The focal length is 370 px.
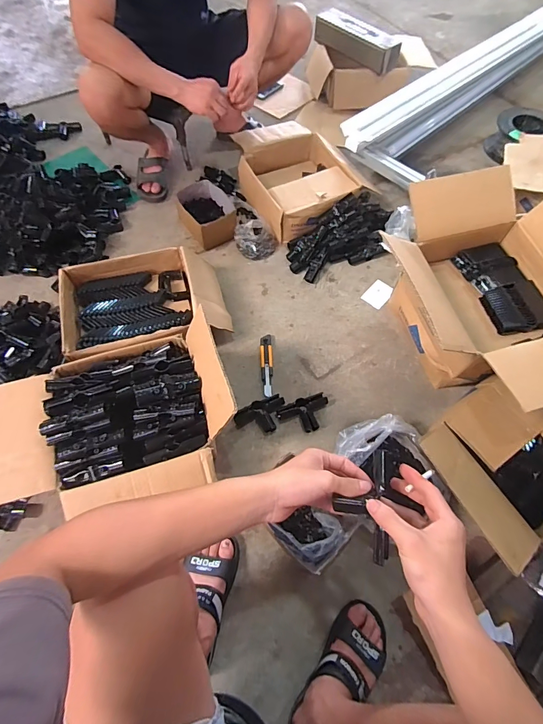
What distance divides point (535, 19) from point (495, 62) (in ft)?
1.08

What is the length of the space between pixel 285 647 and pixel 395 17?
2.74 metres

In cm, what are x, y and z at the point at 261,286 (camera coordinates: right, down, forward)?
(-3.1, -23.4, 114.7)

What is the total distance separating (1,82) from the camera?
162.6 cm

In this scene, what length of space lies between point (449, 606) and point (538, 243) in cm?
86.2

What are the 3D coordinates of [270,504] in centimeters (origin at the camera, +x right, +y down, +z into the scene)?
(-0.1, 15.9, 41.3)

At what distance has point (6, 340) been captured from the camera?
36.50 inches

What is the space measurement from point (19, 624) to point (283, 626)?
607mm

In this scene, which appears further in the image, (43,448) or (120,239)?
(120,239)

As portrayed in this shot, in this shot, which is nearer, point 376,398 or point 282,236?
point 376,398

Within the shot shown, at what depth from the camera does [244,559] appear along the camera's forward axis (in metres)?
0.79

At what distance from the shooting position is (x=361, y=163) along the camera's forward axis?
126.1 centimetres

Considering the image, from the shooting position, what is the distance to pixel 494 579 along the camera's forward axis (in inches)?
29.26

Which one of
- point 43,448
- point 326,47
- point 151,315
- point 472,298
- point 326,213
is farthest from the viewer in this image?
point 326,47

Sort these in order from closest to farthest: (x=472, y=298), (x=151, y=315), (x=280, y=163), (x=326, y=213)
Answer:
1. (x=472, y=298)
2. (x=151, y=315)
3. (x=326, y=213)
4. (x=280, y=163)

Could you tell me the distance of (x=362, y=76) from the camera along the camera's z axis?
4.627ft

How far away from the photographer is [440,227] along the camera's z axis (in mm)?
880

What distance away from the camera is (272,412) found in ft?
3.07

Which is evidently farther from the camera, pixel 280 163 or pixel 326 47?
pixel 326 47

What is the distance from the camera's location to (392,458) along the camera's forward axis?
836mm

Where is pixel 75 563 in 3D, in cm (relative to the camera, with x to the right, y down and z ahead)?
(-18.1, 18.6, 34.1)

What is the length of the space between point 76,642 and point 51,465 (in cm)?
42.7

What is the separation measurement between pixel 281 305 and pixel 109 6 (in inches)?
34.03
